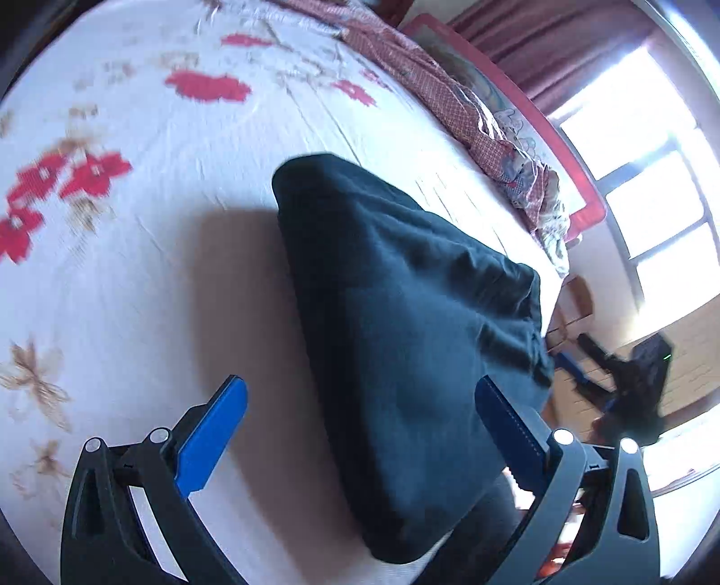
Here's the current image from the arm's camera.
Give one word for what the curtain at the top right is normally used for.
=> shading
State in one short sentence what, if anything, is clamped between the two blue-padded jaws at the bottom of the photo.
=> Nothing is clamped between the open jaws.
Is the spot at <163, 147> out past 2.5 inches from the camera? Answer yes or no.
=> Yes.
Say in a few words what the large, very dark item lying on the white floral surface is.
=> a piece of dark folded fabric
